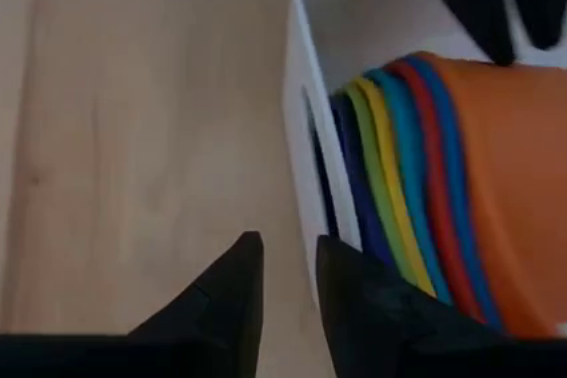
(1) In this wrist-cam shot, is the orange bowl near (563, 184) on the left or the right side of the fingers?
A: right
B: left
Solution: A
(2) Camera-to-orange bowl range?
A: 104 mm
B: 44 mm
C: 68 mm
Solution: A
